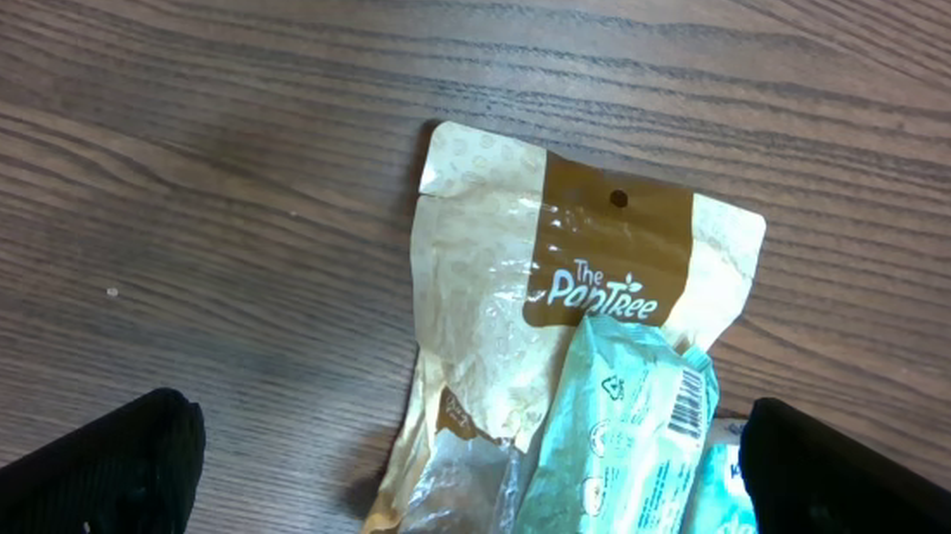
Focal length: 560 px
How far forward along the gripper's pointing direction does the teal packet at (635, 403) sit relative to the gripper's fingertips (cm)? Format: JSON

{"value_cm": 8.2}

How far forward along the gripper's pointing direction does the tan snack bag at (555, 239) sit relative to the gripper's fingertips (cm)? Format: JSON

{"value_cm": 10.7}

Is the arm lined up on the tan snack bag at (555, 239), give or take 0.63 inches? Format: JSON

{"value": false}

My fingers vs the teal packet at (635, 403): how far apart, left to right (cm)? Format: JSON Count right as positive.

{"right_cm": 6.1}

